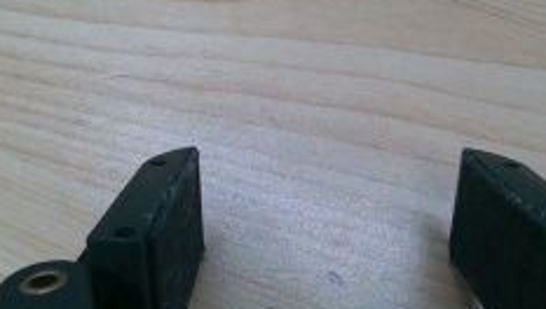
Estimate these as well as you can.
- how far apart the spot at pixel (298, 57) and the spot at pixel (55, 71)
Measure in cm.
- roughly 6.4 cm
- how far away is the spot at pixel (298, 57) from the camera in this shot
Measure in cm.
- roughly 13.6 cm
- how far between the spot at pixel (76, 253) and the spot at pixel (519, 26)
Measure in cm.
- roughly 12.7 cm
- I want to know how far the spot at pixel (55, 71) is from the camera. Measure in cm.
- roughly 13.6 cm
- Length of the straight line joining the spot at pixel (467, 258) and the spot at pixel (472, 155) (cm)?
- roughly 1.9 cm
